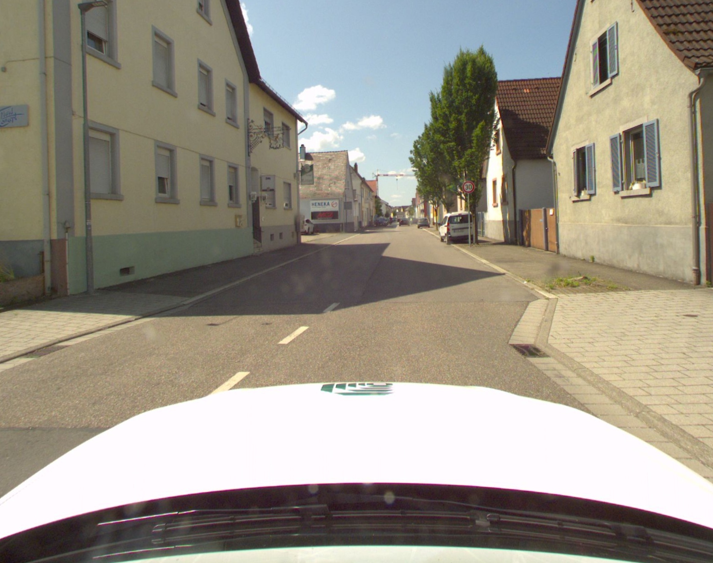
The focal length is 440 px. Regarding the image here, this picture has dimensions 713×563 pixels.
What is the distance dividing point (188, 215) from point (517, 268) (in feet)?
34.2

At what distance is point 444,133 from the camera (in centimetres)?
2203

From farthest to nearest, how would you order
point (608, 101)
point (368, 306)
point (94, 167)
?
point (608, 101)
point (94, 167)
point (368, 306)

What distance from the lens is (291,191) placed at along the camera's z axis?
26472 mm

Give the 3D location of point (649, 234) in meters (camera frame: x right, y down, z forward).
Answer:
(6.77, -1.13, 10.26)

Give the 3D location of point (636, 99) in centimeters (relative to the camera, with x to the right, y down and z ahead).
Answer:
(670, -430, 1011)

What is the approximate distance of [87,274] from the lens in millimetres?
9952

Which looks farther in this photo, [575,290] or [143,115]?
[143,115]

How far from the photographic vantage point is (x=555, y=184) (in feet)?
51.6

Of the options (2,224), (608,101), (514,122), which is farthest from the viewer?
(514,122)

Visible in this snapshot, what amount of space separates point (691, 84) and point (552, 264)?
19.6 feet

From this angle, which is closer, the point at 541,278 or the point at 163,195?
the point at 541,278

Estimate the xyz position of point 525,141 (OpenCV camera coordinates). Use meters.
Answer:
(8.36, -6.92, 21.25)

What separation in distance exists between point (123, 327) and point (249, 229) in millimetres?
12660

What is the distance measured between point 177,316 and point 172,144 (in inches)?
305

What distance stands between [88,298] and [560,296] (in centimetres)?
943

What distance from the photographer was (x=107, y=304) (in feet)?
28.9

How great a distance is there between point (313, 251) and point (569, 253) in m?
11.9

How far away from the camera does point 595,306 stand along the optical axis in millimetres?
7388

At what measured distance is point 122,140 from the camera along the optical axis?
1094cm

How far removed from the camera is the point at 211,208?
15.9m

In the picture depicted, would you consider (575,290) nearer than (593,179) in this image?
Yes

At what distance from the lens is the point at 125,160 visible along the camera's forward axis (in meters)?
11.3
